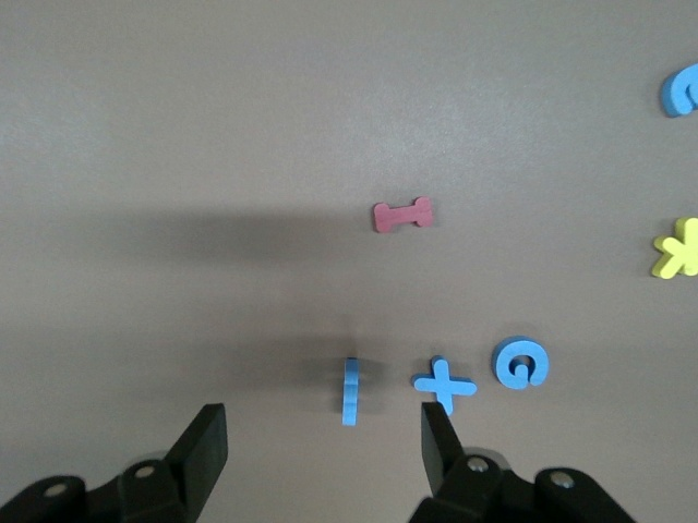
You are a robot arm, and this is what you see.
**Question:** Distance, the spot at (626, 440) to the blue plus @ (445, 385)?
**Answer:** About 0.124 m, straight-line.

**Question:** Has the blue plus @ (445, 385) got more than 0.4 m of space between it and the camera?
**Answer:** No.

**Question:** Estimate depth: the spot at (614, 205).
**Answer:** 0.239 m.

**Question:** Which one's nearer, the spot at (122, 455) or the spot at (582, 494)?
**Answer:** The spot at (582, 494) is closer.

